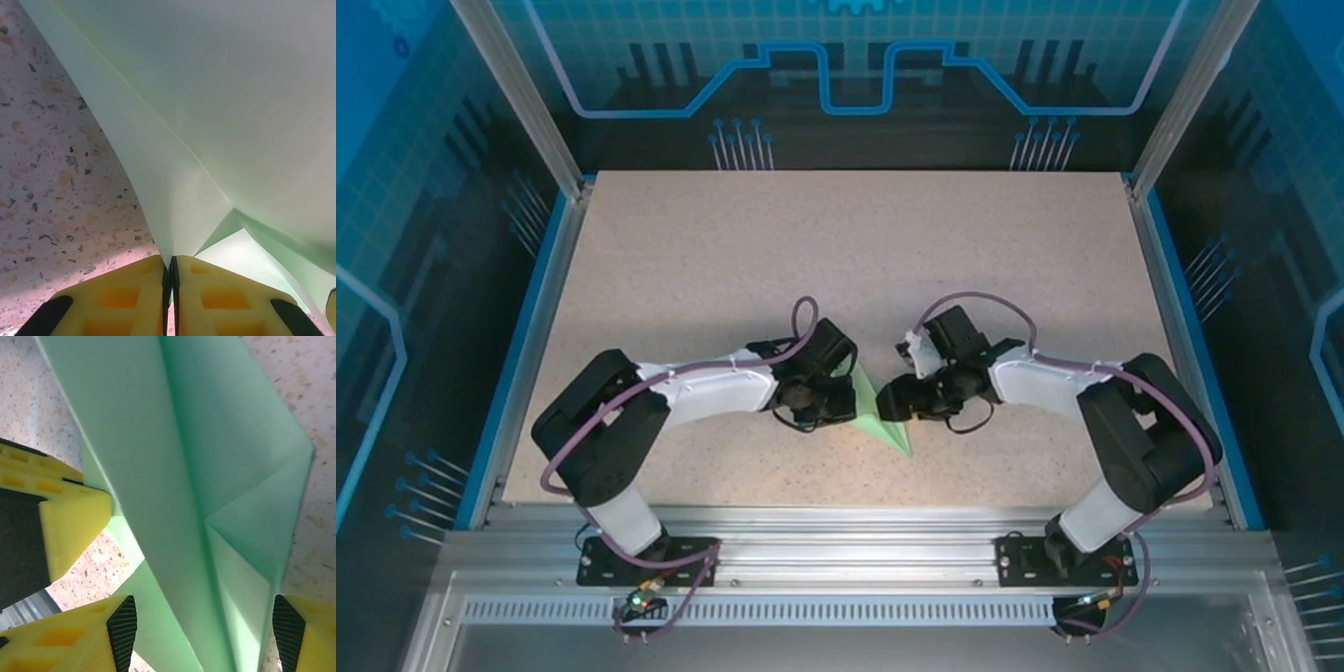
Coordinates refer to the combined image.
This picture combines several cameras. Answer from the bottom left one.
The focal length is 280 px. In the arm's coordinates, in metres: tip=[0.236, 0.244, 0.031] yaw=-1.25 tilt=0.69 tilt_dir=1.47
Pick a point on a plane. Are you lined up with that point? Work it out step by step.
Plane: pixel (185, 462)
Spot straight below the gripper: (240, 582)
Gap right in the picture ≈ -0.023 m
Gap up in the picture ≈ 0.048 m
Picture right, in the arm's axes = (cos(yaw), sin(yaw)) = (cos(-1.25), sin(-1.25)) = (0.315, -0.949)
Picture up, in the arm's axes = (-sin(yaw), cos(yaw)) = (0.949, 0.315)
Move = gap right × picture right + gap up × picture up = -0.023 × (0.315, -0.949) + 0.048 × (0.949, 0.315) = (0.038, 0.037) m
Target = tip + move = (0.236, 0.244) + (0.038, 0.037) = (0.274, 0.281) m
Length of the move = √(0.038² + 0.037²) = 0.053 m
Lined up (within 0.02 m)? 0.053 ≥ 0.02, so no
